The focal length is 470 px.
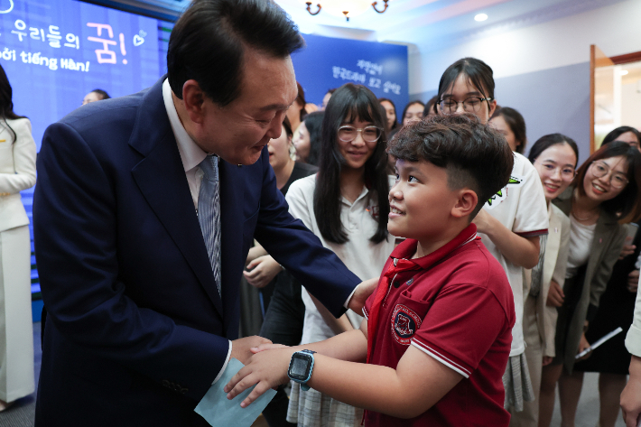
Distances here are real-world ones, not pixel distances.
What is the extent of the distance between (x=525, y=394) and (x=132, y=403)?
1.49 m

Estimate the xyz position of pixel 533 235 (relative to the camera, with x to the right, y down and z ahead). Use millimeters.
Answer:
(789, 80, 1749)

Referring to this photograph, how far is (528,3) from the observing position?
6188mm

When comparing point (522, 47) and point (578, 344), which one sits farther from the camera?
point (522, 47)

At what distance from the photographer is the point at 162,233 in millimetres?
999

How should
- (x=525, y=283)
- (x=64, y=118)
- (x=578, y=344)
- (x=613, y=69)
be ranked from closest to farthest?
1. (x=64, y=118)
2. (x=525, y=283)
3. (x=578, y=344)
4. (x=613, y=69)

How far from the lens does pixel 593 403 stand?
119 inches

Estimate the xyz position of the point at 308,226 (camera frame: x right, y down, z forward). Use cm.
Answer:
(-5, 5, 181)

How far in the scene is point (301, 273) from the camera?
1.34 meters

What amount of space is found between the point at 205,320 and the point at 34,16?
4.90 meters

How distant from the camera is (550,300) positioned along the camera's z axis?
2.35 meters

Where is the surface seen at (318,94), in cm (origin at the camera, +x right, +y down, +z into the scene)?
(-3, -164, 647)

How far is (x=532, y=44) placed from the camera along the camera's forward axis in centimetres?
638

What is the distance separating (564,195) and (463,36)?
5.29 metres

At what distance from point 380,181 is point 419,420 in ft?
3.35

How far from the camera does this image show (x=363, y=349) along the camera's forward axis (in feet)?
4.13

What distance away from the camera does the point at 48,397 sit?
42.2 inches

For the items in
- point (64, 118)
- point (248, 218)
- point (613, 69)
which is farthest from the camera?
point (613, 69)

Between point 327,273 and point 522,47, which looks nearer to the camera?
point 327,273

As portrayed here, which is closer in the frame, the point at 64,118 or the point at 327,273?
the point at 64,118

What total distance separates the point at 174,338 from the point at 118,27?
204 inches

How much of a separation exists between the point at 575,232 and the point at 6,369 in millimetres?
3299

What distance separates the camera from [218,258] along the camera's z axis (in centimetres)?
116
